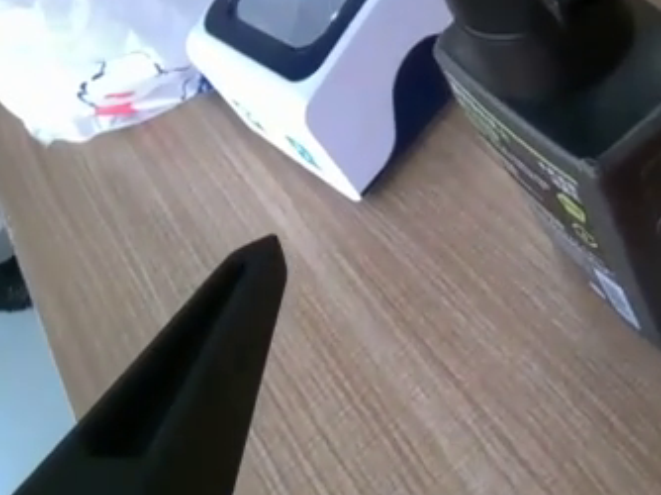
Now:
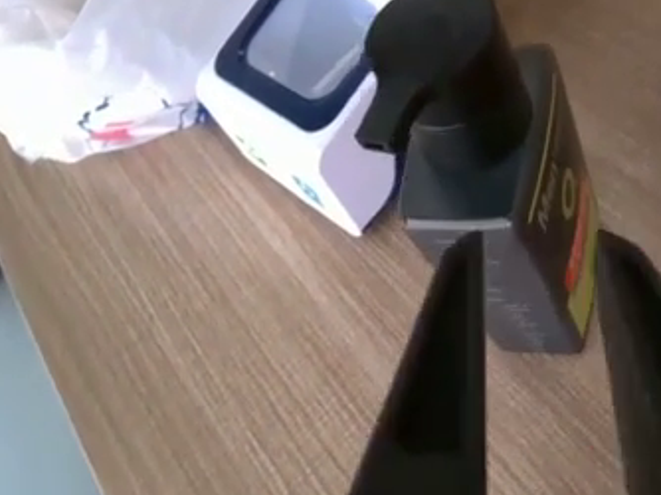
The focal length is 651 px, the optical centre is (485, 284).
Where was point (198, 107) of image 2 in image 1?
[200, 76]
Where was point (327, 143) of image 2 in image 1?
[313, 93]
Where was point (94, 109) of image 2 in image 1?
[90, 79]
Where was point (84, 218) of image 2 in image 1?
[92, 198]
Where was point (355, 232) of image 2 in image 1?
[354, 196]
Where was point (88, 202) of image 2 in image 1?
[96, 182]
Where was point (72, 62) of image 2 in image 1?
[52, 21]
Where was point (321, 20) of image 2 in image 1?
out of view
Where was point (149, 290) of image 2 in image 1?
[150, 267]
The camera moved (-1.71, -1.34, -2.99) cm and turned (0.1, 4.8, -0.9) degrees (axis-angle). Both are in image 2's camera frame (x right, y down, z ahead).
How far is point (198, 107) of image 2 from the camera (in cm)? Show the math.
Match in image 1: (200, 76)
Lens distortion: small
With the camera's turn undone = (200, 76) rotated by (-0.1, -4.8, 0.9) degrees = (136, 64)
Shift in x = 136 − 198 = -62 px
Pixels from centre = 136 − 485 = -349 px
Depth = (focal length × move right − pixels from centre × move ahead) / shift = (651 × (-1.71) − (-349) × (-2.99)) / (-62) = (-1113.21 − 1043.51) / (-62) = -2156.72 / (-62) = 34.8 cm
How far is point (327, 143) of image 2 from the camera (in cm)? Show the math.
Match in image 1: (313, 93)
Lens distortion: small
With the camera's turn undone = (313, 93) rotated by (-0.1, -4.8, 0.9) degrees = (256, 86)
Shift in x = 256 − 327 = -71 px
Pixels from centre = 256 − 485 = -229 px
Depth = (focal length × move right − pixels from centre × move ahead) / shift = (651 × (-1.71) − (-229) × (-2.99)) / (-71) = (-1113.21 − 684.71) / (-71) = -1797.92 / (-71) = 25.3 cm
